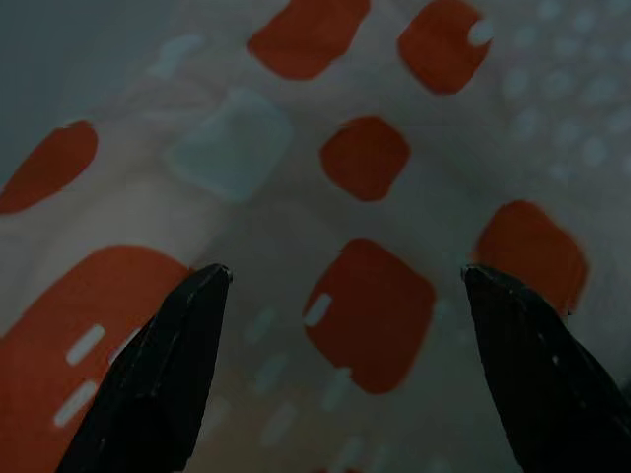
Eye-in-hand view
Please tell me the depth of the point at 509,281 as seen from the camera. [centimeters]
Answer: 9.3
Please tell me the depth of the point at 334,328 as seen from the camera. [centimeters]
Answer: 14.0
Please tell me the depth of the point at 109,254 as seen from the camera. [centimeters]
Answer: 12.4
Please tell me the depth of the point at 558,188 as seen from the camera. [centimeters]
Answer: 18.4
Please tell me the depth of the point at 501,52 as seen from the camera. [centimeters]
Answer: 18.9
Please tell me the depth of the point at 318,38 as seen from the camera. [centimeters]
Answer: 16.8
